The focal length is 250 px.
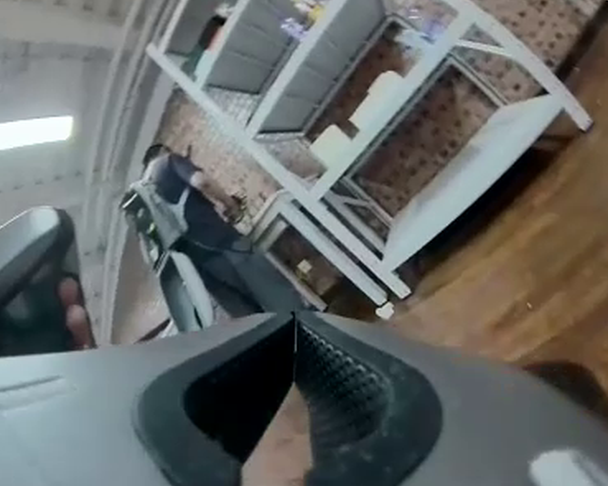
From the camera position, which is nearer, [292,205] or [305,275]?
[292,205]

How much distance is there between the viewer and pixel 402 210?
4.545 feet

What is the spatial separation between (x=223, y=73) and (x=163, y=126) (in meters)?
1.26

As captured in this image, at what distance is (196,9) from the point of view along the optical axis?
3.058 feet

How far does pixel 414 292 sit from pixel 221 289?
85.9cm

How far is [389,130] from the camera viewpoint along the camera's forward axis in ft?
4.16

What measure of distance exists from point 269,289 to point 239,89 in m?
1.17

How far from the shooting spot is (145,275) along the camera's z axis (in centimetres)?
315.2

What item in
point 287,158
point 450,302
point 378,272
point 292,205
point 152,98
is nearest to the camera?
point 450,302

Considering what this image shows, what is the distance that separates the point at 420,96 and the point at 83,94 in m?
2.74

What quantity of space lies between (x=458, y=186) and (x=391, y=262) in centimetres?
40.1

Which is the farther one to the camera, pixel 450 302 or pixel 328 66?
pixel 328 66

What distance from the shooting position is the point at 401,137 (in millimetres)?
1261

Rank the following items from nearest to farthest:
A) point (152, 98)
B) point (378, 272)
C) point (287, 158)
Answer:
point (378, 272) → point (287, 158) → point (152, 98)

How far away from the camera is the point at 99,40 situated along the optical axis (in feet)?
3.51

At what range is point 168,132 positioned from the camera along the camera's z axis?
1.96 m

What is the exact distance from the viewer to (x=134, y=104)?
1.88 meters

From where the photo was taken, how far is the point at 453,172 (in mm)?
1024

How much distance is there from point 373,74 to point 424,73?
25.74 inches

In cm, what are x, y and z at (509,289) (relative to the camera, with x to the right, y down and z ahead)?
(50.5, 13.5, 52.1)

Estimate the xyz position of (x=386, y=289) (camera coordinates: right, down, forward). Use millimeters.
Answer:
(408, 238, 1223)

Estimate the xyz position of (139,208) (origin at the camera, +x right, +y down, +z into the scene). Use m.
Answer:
(-0.792, -0.139, 1.054)

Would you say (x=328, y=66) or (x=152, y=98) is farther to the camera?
(x=152, y=98)
